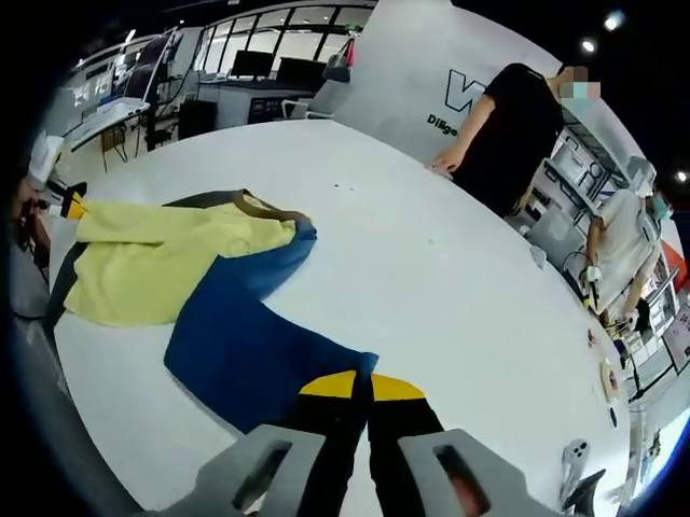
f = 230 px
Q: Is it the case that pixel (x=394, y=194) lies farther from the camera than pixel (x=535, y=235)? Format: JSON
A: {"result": false}
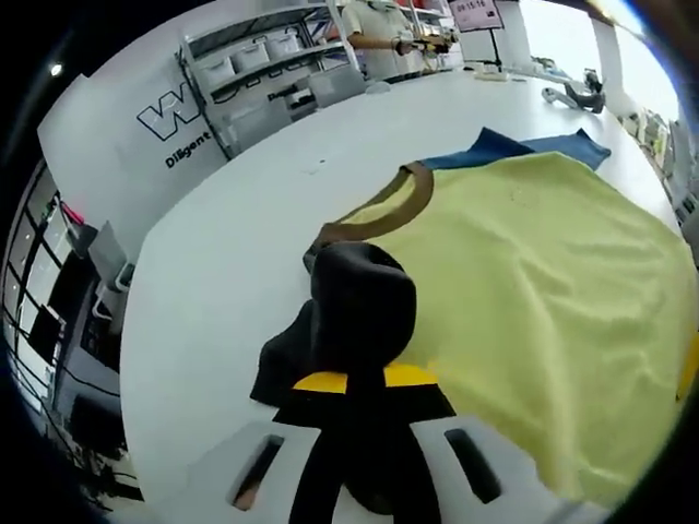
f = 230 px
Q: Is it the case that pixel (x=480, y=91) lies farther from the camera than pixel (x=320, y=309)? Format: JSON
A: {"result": true}
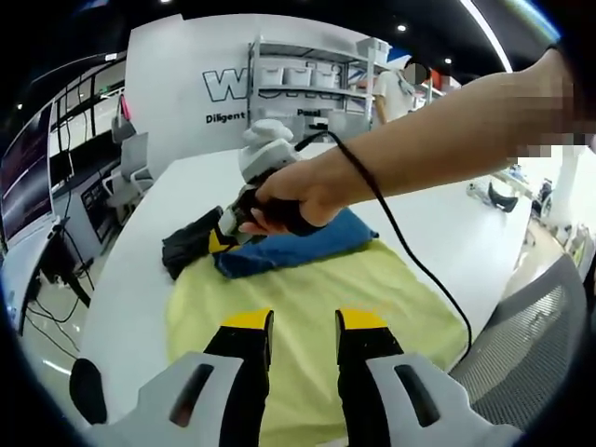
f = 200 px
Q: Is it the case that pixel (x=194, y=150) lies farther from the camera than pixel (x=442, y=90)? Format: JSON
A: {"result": false}
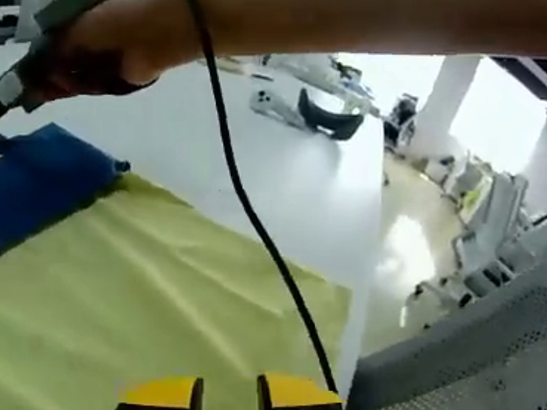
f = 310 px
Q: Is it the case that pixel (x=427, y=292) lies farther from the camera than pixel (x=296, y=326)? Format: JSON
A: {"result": true}
